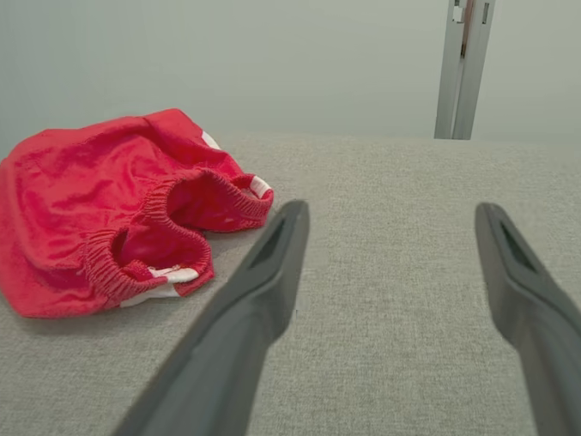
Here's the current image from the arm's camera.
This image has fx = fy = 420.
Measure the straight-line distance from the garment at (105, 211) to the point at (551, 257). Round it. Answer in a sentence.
They're about 32 centimeters apart.
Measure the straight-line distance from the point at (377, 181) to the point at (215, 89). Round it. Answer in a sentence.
They're about 54 centimeters apart.
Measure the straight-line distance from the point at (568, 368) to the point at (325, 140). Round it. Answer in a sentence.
They're about 46 centimeters apart.
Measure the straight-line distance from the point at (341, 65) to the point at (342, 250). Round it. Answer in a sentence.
They're about 55 centimeters apart.
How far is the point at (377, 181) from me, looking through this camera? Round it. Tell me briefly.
39 centimeters or so.
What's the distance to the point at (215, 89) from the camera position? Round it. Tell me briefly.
Maybe 84 centimeters.
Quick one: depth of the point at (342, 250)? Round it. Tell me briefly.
About 31 centimeters.
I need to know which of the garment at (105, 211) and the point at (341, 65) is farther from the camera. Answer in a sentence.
That would be the point at (341, 65).
